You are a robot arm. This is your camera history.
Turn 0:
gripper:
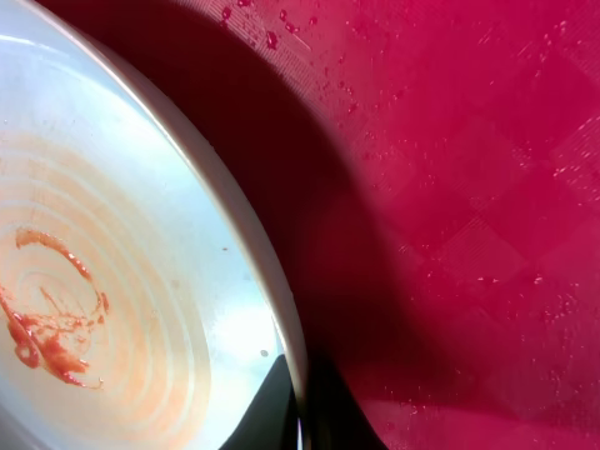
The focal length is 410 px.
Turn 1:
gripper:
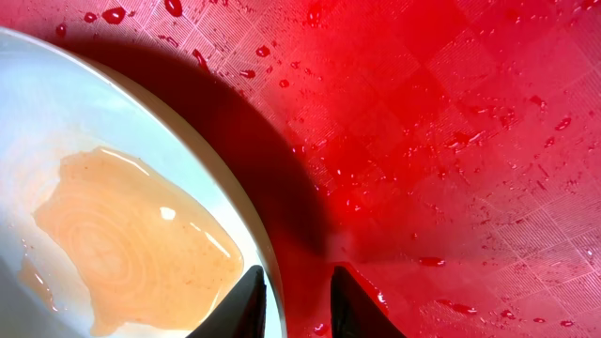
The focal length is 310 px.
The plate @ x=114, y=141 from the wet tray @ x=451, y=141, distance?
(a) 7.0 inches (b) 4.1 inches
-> b
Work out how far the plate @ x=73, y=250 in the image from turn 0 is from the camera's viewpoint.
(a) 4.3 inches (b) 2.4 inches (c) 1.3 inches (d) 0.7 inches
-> a
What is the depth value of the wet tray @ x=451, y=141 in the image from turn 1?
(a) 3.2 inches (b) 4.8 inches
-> a
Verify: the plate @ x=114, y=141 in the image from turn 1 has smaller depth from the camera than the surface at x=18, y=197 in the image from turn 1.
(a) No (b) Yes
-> b
